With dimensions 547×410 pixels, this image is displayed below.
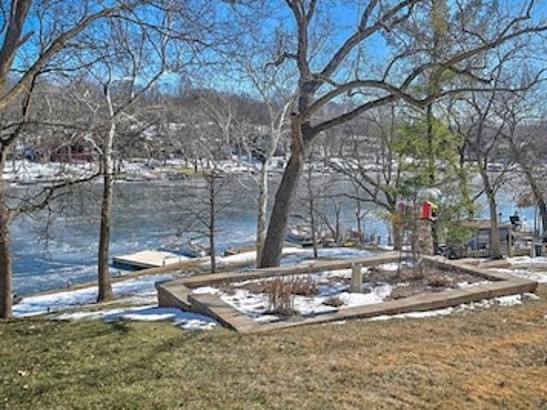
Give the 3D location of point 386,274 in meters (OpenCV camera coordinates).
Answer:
(1.76, 1.07, 8.34)

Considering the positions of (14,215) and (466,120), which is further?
(466,120)

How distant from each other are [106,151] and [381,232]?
22546 millimetres

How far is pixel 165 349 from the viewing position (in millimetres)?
4890

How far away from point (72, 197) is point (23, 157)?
3161 millimetres

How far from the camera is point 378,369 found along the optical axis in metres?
4.22

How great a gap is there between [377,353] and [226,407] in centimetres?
163

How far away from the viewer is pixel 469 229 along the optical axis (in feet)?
44.6

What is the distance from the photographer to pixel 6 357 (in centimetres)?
475

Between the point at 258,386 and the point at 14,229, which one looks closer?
the point at 258,386

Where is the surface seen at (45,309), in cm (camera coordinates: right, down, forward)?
(-503, 230, 1287)

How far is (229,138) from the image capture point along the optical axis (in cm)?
1962

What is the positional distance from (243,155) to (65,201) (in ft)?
36.7

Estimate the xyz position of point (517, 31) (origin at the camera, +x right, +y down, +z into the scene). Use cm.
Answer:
(393, -281, 825)

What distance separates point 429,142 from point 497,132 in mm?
8862

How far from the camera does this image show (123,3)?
4893mm

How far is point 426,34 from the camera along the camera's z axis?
11.6 m

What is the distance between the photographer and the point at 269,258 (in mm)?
10232

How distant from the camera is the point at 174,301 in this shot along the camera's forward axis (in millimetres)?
7103

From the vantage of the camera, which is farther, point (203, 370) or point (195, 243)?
point (195, 243)

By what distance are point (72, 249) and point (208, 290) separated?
1769 cm

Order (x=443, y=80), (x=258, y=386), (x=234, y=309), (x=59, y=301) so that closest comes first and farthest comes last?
(x=258, y=386) < (x=234, y=309) < (x=443, y=80) < (x=59, y=301)

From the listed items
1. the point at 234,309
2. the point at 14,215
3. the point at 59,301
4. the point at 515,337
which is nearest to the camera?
the point at 515,337
